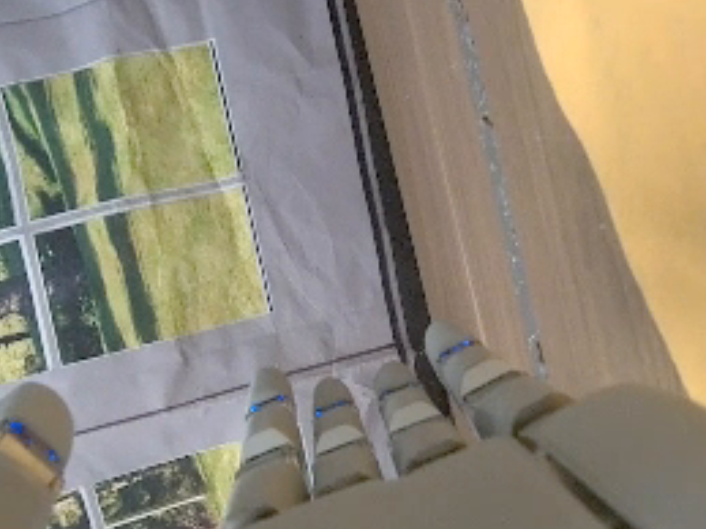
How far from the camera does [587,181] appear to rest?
0.756 ft

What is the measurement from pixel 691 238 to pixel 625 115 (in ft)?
0.134

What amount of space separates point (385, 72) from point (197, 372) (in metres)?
0.285

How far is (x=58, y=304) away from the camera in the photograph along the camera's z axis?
0.519m

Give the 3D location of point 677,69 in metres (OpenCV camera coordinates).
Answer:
(0.083, -0.045, 0.168)

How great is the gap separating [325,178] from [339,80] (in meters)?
0.083

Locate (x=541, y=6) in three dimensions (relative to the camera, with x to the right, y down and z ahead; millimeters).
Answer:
(66, -83, 234)

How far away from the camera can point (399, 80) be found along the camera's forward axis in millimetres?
485

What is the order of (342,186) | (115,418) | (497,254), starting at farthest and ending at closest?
(342,186)
(115,418)
(497,254)

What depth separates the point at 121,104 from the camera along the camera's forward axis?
0.541 metres

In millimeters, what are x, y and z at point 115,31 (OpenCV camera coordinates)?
(-208, -183, 547)

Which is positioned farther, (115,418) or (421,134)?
(115,418)

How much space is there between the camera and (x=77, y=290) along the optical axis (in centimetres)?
52.2

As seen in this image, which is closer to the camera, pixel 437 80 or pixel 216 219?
pixel 437 80

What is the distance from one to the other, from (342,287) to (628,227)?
1.247ft

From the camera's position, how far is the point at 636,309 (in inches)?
8.47

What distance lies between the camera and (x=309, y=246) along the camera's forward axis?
1.861 ft

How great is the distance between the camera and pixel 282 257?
0.561 meters

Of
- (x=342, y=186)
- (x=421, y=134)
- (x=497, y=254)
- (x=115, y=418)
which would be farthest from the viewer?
(x=342, y=186)

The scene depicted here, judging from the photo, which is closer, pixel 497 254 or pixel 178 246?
pixel 497 254

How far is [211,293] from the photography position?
1.786 ft

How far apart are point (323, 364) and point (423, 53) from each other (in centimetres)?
27.0

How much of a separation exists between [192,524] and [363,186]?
12.89 inches
